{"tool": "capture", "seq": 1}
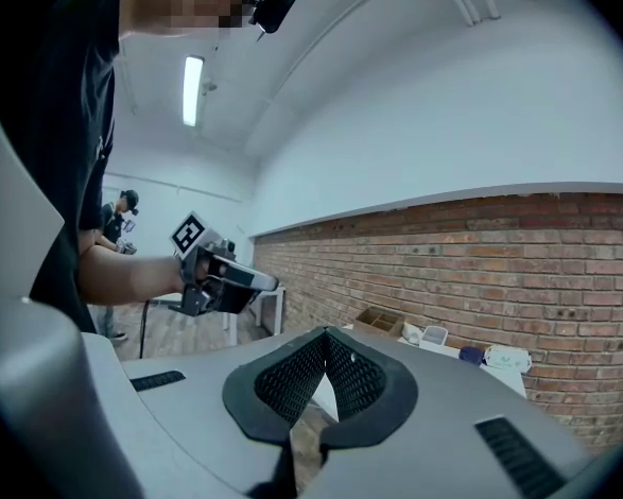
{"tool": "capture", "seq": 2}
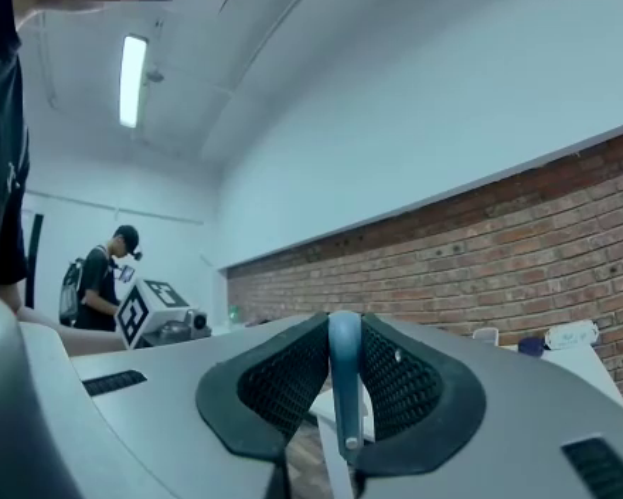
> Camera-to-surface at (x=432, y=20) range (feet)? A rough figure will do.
2
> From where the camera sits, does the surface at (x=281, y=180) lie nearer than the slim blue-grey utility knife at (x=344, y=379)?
No
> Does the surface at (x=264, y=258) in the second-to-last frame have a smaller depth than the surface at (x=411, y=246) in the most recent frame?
No
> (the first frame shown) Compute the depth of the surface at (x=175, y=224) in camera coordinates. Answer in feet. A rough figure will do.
8
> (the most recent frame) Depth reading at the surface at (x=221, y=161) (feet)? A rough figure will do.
11
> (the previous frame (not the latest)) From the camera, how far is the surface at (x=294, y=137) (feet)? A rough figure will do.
6
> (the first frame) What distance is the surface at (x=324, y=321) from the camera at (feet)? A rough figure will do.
4
